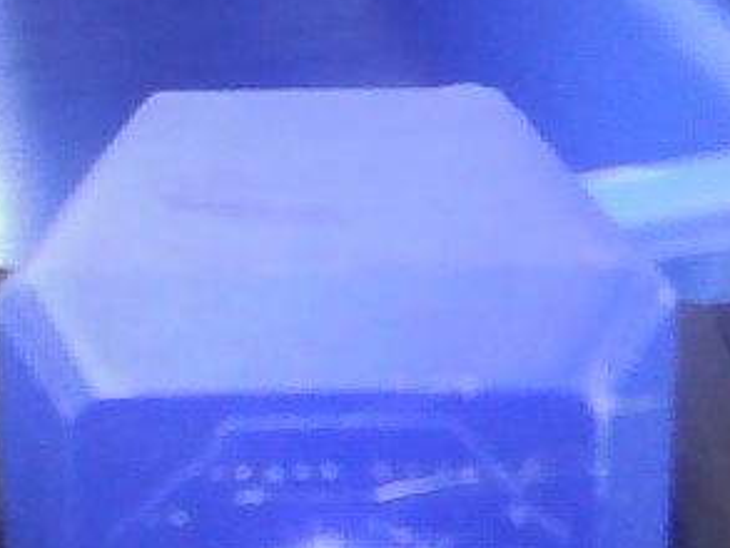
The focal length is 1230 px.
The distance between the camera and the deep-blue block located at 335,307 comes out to 7.9 cm.
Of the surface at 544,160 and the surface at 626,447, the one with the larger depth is the surface at 544,160.
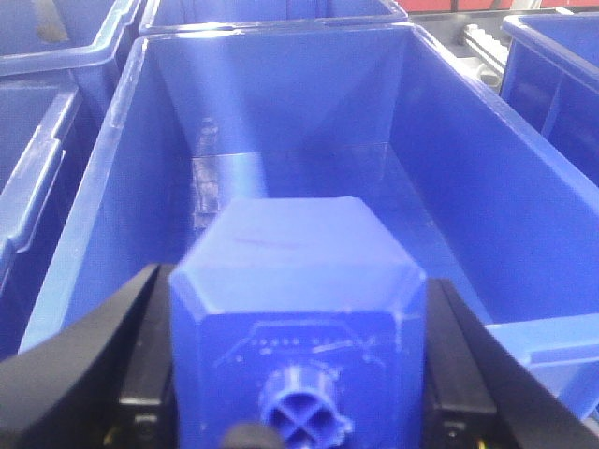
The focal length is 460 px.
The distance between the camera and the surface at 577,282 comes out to 32.2 cm.
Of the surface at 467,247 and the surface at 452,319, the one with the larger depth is the surface at 467,247.
